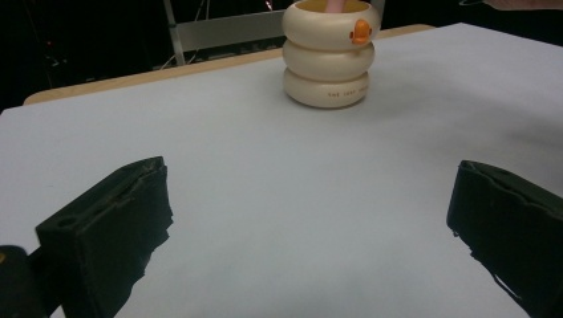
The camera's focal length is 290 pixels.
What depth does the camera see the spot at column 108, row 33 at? 152.2 cm
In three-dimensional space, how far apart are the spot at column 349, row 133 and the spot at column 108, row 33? 170.7 cm
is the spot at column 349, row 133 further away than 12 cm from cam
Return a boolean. true
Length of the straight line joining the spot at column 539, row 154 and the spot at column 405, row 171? 13.1 cm
